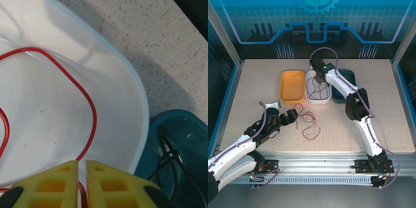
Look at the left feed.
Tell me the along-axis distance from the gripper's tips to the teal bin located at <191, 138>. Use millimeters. 80 millimeters.
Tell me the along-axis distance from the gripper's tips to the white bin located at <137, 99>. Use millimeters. 42 millimeters.
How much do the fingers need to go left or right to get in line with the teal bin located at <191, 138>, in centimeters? 12.0 centimeters to the right.
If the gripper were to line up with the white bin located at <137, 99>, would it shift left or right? Right.
